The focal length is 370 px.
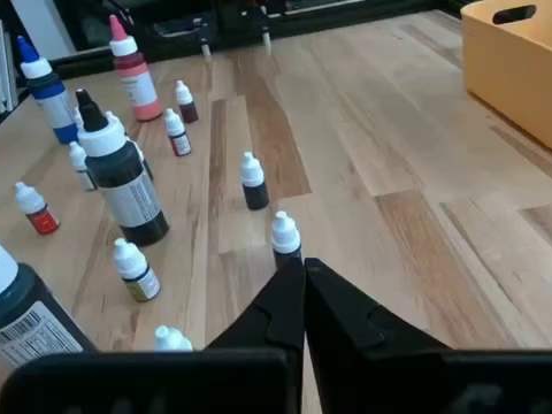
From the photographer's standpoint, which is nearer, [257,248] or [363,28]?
[257,248]

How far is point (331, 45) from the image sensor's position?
0.589 m

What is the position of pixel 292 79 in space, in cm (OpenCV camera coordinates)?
(2.3, -17.2, 50.5)

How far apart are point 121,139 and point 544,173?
0.315 meters

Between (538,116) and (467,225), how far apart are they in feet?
0.417

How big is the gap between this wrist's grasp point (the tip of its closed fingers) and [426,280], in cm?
14.9

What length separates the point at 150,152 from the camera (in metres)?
0.404

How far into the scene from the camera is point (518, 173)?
0.294 meters

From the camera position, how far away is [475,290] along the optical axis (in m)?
0.219

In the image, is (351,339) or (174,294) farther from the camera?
(174,294)

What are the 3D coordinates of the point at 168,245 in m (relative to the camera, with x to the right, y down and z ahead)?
(-0.083, 0.030, 0.285)

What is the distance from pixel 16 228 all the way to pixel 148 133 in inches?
6.83

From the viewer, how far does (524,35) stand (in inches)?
15.77

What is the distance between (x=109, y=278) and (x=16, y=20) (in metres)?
0.585

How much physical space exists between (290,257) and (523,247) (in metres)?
0.150

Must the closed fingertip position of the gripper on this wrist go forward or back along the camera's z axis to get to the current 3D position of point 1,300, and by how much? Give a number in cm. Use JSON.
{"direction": "forward", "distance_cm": 4.6}

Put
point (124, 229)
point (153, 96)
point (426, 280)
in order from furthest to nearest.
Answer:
1. point (153, 96)
2. point (124, 229)
3. point (426, 280)

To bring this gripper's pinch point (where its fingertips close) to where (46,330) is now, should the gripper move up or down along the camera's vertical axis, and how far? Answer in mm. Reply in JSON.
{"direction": "down", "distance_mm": 40}

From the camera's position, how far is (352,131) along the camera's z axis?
1.239ft

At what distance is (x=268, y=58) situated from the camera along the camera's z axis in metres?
0.583

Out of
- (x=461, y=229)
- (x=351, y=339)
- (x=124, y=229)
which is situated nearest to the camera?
(x=351, y=339)

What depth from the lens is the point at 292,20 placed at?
2.185 ft

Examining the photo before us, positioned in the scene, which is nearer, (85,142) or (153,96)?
(85,142)

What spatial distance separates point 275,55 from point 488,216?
43.5cm

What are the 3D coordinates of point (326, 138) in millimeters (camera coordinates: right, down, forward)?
(50, -69, 375)

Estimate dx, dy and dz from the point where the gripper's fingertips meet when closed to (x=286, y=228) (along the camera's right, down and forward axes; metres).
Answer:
(-0.002, -0.006, 0.114)

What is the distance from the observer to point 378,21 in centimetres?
65.6
